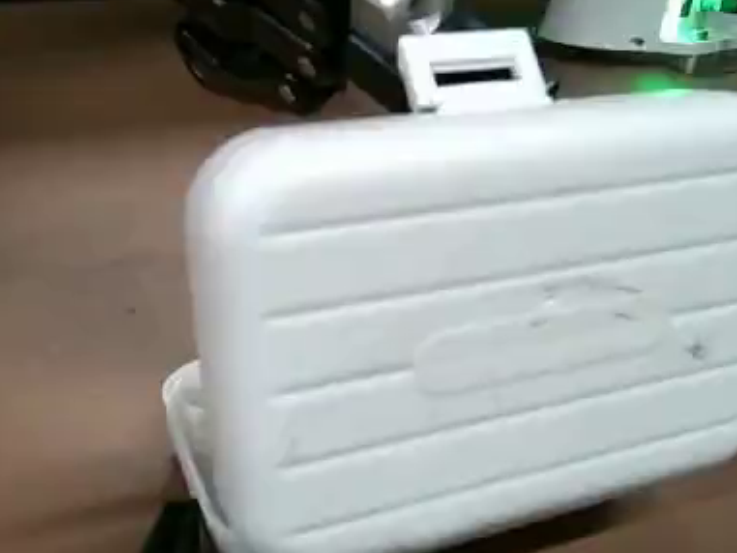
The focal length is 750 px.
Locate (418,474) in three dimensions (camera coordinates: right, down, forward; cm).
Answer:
(0.8, 3.1, 11.7)

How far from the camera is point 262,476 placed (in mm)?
108

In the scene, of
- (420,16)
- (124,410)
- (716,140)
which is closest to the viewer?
(716,140)

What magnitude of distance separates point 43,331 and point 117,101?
1.080 ft

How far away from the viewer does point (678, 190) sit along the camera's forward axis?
123mm

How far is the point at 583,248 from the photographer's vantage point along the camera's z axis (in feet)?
0.39

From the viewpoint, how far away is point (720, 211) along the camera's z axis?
0.415ft

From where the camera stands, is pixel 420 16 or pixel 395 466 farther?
pixel 420 16

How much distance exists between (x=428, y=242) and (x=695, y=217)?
0.153 feet

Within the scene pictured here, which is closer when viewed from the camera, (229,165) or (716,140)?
(229,165)

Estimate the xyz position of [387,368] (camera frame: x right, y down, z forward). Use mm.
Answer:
(3, 14, 111)

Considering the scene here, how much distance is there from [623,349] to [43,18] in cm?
94.7

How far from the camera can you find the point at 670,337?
0.426 feet

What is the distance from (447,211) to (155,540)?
0.254 feet

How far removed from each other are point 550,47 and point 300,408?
0.66 m

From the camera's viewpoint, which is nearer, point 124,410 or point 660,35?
point 124,410

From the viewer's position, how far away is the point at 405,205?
0.346 ft

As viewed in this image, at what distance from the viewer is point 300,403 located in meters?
0.11

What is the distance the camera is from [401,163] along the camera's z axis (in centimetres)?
10.5

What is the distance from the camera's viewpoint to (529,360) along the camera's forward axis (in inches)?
4.72

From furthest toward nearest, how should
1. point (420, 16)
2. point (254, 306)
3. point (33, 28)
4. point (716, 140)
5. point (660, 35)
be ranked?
1. point (33, 28)
2. point (660, 35)
3. point (420, 16)
4. point (716, 140)
5. point (254, 306)

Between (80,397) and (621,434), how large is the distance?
150 mm

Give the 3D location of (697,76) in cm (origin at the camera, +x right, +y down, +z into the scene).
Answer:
(26.2, -16.0, 63.3)
